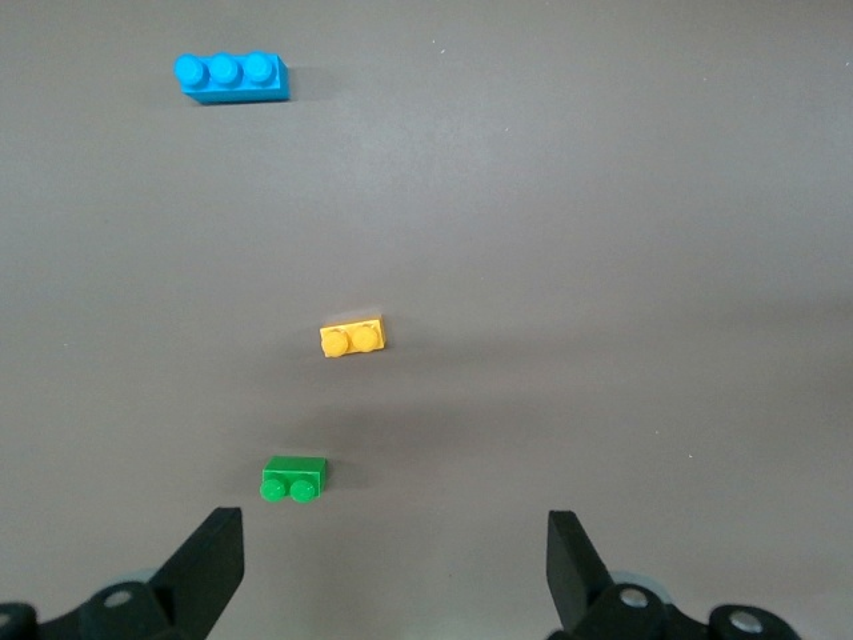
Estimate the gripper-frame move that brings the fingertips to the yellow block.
5.9 centimetres to the left, 1.9 centimetres up, 36.9 centimetres forward.
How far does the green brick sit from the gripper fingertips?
~43.0 centimetres.
